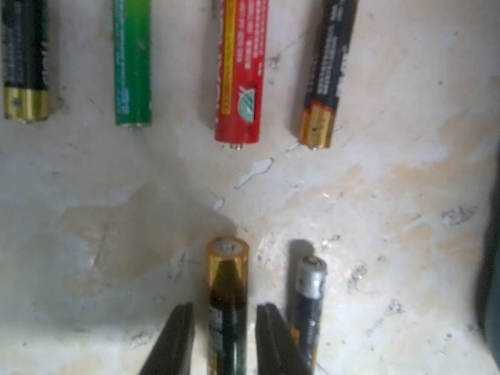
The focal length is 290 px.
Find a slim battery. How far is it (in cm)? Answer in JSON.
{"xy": [226, 248], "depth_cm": 9.2}
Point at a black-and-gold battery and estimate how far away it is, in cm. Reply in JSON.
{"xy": [24, 12], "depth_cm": 7.3}
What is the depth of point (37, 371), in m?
0.100
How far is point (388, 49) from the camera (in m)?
0.095
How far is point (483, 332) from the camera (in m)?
0.121
